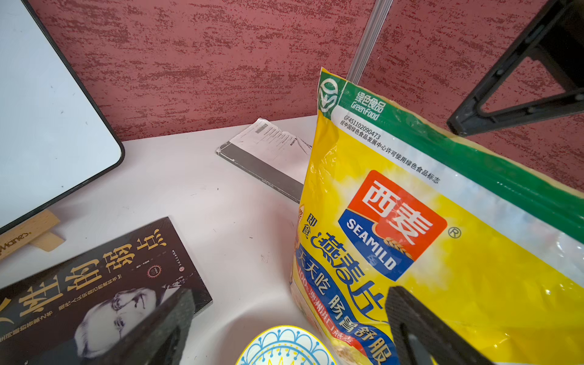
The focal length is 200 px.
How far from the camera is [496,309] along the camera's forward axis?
128 mm

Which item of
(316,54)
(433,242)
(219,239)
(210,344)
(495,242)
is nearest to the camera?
(495,242)

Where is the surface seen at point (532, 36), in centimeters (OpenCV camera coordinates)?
(12.4, -6.9, 10.5)

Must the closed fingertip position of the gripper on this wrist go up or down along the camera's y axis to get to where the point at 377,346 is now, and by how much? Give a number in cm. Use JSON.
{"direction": "down", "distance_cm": 9.1}

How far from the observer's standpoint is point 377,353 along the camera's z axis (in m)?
0.19

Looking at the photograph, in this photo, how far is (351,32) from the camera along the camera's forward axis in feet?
1.98

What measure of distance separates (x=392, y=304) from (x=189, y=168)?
42.3 centimetres

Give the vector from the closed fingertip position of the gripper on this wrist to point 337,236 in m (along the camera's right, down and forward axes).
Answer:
(0.044, -0.002, 0.096)

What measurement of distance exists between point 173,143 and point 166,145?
0.01 metres

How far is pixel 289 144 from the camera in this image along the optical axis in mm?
535

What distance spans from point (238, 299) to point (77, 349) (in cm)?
16.5

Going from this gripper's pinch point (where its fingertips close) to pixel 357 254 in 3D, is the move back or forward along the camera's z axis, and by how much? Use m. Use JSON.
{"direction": "forward", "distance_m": 0.085}

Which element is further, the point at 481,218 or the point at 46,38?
the point at 46,38

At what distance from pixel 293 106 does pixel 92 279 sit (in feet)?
1.94

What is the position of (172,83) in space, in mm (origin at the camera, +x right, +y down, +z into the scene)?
(-247, -190, 429)

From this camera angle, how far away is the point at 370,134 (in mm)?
156

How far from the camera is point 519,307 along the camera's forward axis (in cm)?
11.9

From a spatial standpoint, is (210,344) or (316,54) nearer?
(210,344)

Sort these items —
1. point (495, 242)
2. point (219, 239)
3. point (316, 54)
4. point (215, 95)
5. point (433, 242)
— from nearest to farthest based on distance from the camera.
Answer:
point (495, 242) < point (433, 242) < point (219, 239) < point (215, 95) < point (316, 54)

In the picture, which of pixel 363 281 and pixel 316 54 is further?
pixel 316 54

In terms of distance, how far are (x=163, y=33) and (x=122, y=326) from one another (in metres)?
0.43

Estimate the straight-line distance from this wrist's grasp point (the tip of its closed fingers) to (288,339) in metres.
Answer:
0.18

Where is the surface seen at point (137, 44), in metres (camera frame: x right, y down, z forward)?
(-0.266, -0.223, 0.358)

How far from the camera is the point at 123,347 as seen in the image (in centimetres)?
6.3

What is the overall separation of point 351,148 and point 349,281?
113 mm

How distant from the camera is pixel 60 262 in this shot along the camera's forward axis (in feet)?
0.87

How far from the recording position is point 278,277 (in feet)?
1.04
